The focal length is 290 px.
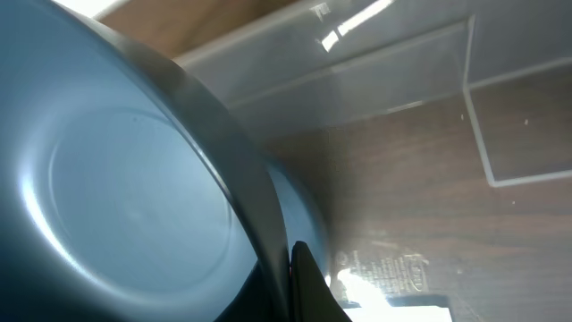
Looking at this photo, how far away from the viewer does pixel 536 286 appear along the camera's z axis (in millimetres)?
175

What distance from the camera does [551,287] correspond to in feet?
0.565

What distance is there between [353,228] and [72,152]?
0.599ft

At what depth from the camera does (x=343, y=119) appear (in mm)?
223

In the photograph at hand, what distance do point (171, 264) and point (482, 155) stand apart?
19.7 cm

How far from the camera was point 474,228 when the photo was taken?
0.189m

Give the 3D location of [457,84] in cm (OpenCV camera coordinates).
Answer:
(11.5, -5.0, 19.1)

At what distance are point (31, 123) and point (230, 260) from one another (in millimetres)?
103

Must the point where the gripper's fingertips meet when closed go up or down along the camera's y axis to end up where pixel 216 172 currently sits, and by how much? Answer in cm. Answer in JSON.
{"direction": "up", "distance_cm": 3.2}

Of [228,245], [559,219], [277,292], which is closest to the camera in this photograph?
[277,292]

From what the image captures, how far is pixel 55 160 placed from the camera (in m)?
0.130

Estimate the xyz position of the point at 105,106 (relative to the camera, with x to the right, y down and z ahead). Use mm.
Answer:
(-72, -21, 117)

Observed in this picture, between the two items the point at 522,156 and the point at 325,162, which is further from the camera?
the point at 325,162

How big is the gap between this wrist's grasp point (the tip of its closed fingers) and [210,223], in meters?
0.044

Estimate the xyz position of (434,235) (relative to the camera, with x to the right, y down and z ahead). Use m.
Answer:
(0.104, 0.052, 0.198)

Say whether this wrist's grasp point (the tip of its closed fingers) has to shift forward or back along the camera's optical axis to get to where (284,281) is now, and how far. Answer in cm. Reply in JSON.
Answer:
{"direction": "back", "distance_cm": 2.6}

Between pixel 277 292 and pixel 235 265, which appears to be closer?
pixel 277 292

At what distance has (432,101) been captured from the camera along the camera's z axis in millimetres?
200

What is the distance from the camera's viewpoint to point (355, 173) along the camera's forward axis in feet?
0.728

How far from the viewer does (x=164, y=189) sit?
124 mm

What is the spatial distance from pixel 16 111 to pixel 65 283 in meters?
0.083

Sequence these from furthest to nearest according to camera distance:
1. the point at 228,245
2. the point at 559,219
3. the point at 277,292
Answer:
the point at 559,219 → the point at 228,245 → the point at 277,292

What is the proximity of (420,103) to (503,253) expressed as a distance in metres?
0.110

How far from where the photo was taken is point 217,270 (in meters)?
0.131

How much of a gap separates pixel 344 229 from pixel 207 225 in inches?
5.06

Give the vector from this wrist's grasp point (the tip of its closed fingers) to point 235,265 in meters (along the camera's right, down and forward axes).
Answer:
(-0.021, 0.011, 0.032)

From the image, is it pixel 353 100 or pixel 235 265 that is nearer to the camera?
pixel 235 265
